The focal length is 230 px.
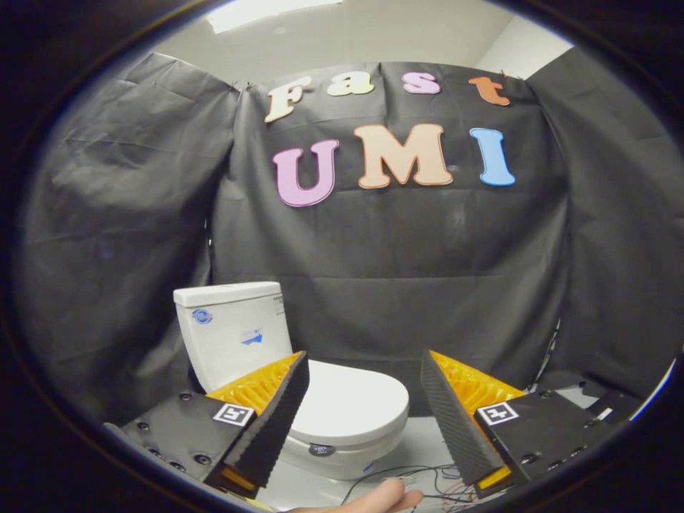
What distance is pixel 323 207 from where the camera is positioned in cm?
90.8

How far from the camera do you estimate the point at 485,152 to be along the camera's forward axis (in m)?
0.718

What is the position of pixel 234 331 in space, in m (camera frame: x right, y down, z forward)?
(-0.309, 0.235, 0.579)

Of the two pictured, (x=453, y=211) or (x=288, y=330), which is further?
(x=288, y=330)

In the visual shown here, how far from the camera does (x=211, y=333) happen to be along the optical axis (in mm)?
517

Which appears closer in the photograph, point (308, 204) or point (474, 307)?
point (474, 307)

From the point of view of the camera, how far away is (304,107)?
914 millimetres

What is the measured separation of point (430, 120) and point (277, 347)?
1148mm

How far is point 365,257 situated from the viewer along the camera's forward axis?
871 mm

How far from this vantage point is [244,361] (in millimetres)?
570

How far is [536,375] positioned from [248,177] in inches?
69.03

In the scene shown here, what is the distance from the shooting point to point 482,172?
0.732 metres

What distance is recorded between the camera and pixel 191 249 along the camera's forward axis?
894 millimetres

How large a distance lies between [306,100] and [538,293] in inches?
58.08

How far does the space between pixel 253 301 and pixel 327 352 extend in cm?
42.1

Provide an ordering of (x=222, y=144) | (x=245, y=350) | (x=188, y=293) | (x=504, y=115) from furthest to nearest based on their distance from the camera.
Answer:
(x=222, y=144) > (x=504, y=115) > (x=245, y=350) > (x=188, y=293)

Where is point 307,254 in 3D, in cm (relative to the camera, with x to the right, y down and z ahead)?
(-13.9, -1.2, 92.9)

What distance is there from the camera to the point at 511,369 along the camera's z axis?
684 millimetres

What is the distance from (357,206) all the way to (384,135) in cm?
35.7

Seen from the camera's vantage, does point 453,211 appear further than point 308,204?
No

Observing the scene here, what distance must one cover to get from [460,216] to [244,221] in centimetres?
91.1

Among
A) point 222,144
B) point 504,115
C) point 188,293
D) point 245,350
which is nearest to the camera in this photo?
point 188,293

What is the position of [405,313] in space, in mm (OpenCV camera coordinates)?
(232, 246, 824)
